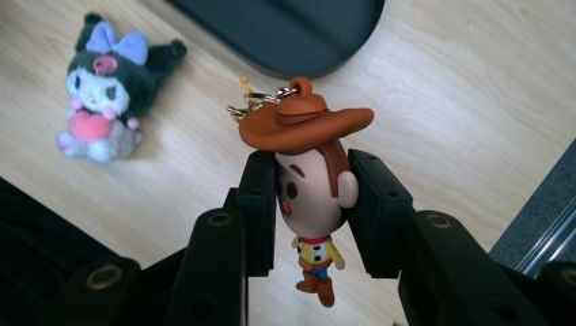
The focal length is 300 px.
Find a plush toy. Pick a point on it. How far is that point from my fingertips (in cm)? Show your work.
Where the fingertips would meet: pixel (310, 180), depth ≈ 11.2 cm
Plush toy: pixel (118, 69), depth ≈ 23.8 cm
Forward = object depth − fingertip depth = 23.8 − 11.2 = 12.6 cm
Right of the fingertips ≈ -14.5 cm
Down from the fingertips ≈ -8.2 cm
Distance = √(forward² + right² + down²) = √(12.6² + (-14.5)² + (-8.2)²) = 20.9 cm
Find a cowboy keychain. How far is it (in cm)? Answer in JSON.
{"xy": [291, 127], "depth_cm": 9.0}
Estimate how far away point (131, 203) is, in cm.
29.2
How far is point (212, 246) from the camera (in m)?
0.063
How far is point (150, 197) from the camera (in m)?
0.292
